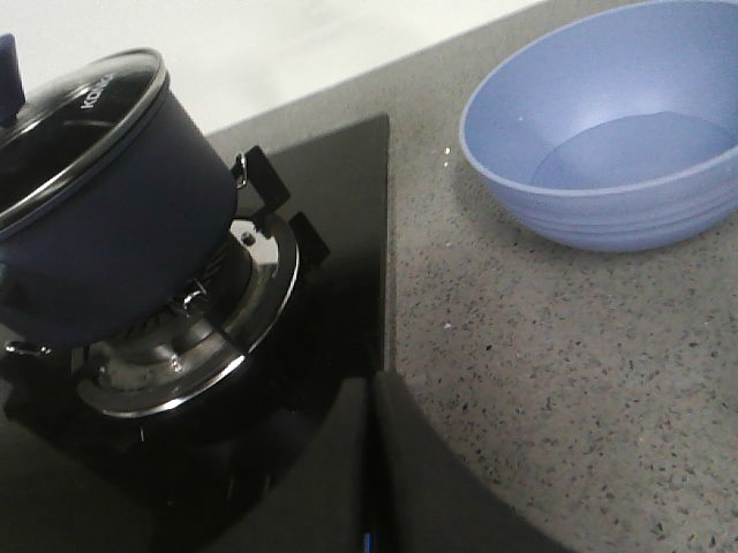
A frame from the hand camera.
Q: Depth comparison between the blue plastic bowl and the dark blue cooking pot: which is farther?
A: The blue plastic bowl is more distant.
